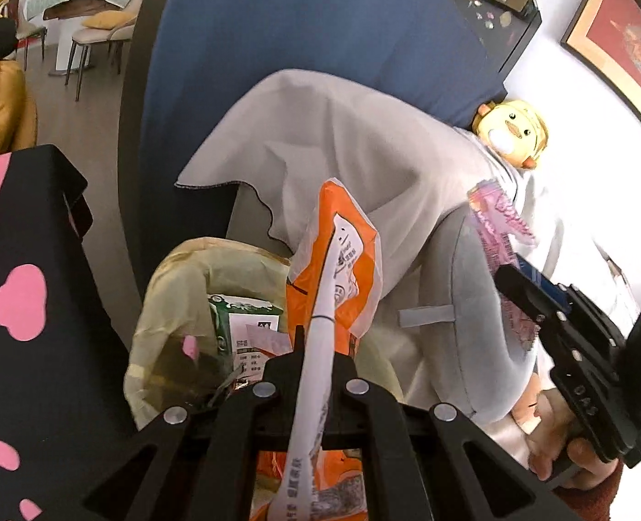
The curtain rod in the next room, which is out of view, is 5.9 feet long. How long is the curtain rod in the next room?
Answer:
The curtain rod in the next room is 5.9 feet long.
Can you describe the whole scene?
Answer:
A black gripper holds an orange and white packet over a lined bin that already has some wrappers in it. Beside the bin is a seat covered with a grey cloth, with a plush toy near the wall, and a second black gripper is held by a hand on the right. A black cloth with pink markings is on the left, and chairs stand in the background.
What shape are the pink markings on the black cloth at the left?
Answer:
Rounded hearts or blobs
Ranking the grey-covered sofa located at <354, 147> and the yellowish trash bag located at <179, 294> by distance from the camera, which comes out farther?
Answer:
The grey-covered sofa.
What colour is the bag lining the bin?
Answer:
Pale yellow
